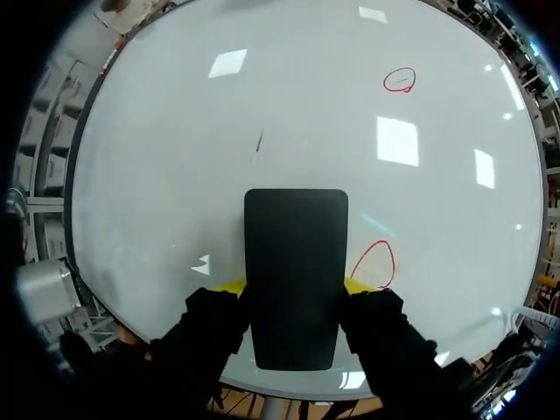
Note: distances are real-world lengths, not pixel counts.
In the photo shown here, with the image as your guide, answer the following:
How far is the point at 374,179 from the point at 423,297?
3.95 inches

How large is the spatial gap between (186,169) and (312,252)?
0.112 meters

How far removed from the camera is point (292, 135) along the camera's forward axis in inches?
4.49

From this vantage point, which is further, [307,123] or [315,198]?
[307,123]

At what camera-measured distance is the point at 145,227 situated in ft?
0.432

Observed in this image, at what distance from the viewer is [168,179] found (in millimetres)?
127

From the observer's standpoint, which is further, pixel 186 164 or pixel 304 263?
pixel 186 164

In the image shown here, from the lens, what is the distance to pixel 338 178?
0.111 metres

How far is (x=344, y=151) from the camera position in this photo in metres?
0.110

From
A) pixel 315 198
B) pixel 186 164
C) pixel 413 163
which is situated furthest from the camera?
pixel 186 164

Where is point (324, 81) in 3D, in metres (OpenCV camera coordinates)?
(0.025, -0.095, 0.110)

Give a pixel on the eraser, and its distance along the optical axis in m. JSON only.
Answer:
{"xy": [296, 270], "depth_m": 0.082}

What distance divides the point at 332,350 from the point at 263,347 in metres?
0.039

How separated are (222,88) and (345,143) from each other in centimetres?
10.8

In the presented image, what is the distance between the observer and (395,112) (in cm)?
10.4

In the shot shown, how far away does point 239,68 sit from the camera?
0.118 meters

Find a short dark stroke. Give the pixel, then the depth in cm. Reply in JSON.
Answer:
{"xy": [260, 140], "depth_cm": 11.7}

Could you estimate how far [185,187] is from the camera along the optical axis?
4.90 inches

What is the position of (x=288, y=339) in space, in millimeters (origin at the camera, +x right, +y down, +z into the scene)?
(-1, 69, 82)
